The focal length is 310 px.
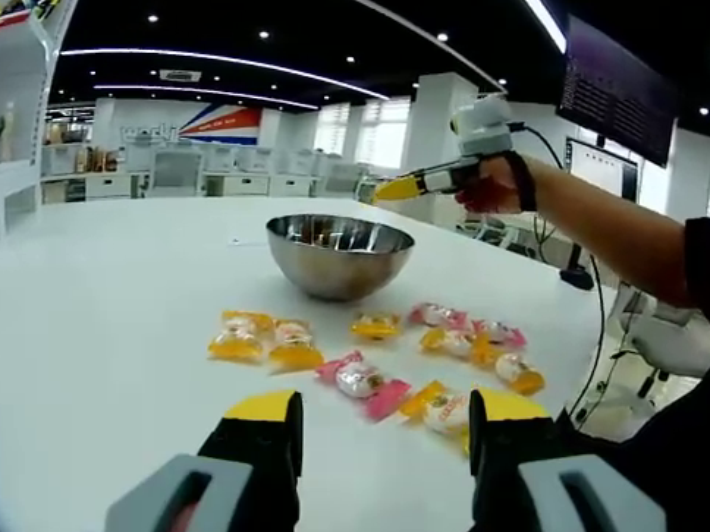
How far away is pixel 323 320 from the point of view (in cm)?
36.0

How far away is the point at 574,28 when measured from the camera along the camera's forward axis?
0.529m

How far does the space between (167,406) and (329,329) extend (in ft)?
0.647

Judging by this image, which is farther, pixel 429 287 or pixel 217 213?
pixel 217 213

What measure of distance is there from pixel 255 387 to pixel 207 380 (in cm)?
4.3

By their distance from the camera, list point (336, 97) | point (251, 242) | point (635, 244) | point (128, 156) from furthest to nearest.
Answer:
point (336, 97) → point (128, 156) → point (251, 242) → point (635, 244)

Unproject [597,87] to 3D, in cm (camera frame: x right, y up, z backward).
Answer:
(72.1, 53.4, -59.7)

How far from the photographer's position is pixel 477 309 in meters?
0.435

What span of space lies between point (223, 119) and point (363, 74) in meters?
4.046

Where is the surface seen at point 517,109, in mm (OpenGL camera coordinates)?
(2701, 2646, -4225)

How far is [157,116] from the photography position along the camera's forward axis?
5894mm

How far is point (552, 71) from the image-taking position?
2.949 meters

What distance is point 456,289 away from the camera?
0.509 m

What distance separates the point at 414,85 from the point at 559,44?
10.276 feet

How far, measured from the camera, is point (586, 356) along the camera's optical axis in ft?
1.008

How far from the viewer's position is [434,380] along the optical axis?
24.9cm

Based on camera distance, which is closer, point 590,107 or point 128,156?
point 590,107
